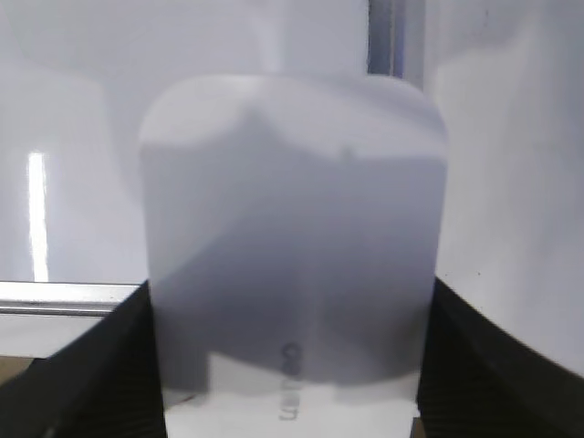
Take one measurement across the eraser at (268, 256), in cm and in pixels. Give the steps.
Physical span ≈ 6.2 cm
Edge pixels: (149, 256), (434, 256)
Span in the image = 434 - 149 = 285 px
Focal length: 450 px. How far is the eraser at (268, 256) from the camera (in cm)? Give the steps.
Distance from the camera = focal length * physical span / span in the image = 450 * 6.2 / 285 = 9.8 cm
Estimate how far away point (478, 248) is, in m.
0.25
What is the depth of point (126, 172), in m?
0.25
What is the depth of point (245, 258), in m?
0.10
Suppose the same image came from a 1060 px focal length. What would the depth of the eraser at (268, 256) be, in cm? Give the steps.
Distance from the camera = focal length * physical span / span in the image = 1060 * 6.2 / 285 = 23.1 cm
